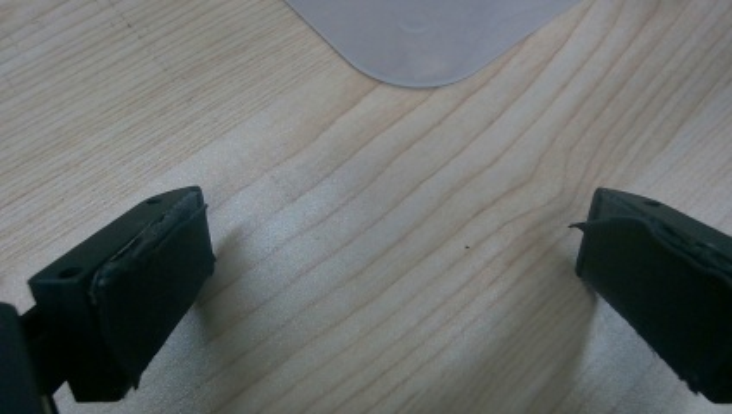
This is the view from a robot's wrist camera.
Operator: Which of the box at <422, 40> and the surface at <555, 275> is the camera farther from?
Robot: the box at <422, 40>
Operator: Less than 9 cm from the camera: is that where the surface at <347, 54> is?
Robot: no
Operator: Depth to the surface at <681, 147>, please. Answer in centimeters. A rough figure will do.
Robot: 11 cm
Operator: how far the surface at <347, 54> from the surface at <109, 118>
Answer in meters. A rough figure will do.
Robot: 0.08 m
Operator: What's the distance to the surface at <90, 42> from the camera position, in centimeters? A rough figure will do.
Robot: 12 cm
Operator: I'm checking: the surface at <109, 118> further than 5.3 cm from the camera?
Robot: yes
